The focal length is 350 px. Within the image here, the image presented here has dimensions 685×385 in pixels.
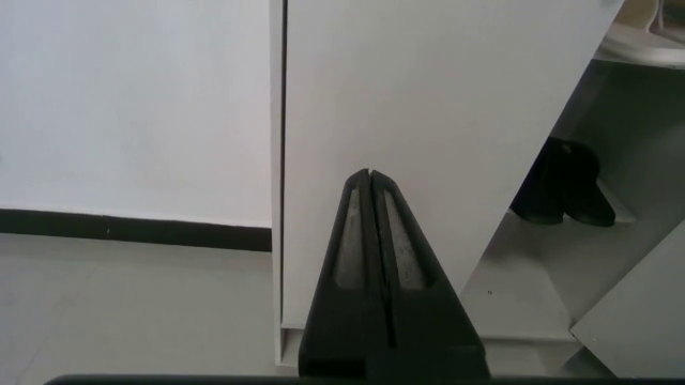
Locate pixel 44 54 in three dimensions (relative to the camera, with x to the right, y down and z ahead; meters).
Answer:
(-0.415, -0.201, 0.487)

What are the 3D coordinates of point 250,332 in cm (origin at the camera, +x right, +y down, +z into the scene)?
(-15.6, 23.6, 60.8)

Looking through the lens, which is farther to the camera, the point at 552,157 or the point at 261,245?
the point at 261,245

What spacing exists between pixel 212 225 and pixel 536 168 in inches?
22.39

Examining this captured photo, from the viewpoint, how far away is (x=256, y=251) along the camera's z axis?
0.72m

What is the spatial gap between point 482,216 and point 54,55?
1.984 feet

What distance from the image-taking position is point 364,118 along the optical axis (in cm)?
27.3

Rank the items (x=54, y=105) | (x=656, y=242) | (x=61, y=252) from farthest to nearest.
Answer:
(x=61, y=252), (x=54, y=105), (x=656, y=242)

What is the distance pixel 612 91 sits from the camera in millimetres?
512

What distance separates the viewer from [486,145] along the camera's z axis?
11.78 inches

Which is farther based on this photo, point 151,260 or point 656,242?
point 151,260

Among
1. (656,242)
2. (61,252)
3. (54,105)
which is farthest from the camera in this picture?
(61,252)

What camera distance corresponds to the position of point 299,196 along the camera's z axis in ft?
1.05

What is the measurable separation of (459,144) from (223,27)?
360 millimetres

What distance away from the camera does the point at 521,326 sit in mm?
538

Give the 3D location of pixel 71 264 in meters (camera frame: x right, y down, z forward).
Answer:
(-0.511, 0.129, 0.658)

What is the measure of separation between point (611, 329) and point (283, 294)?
1.482 ft

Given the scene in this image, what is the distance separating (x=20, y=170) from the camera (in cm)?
60.9

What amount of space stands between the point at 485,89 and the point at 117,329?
65.9 centimetres

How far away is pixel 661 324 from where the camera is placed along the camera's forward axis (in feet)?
1.38

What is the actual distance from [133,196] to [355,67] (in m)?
0.57

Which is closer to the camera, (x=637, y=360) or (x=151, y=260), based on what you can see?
(x=637, y=360)

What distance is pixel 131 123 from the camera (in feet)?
1.81
